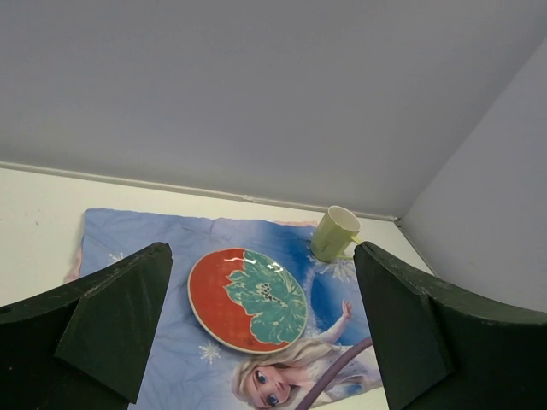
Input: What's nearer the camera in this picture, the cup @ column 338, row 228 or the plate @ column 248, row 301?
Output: plate
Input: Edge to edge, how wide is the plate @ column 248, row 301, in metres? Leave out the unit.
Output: 0.211
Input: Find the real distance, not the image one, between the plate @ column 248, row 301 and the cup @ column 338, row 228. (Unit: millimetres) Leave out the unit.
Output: 245
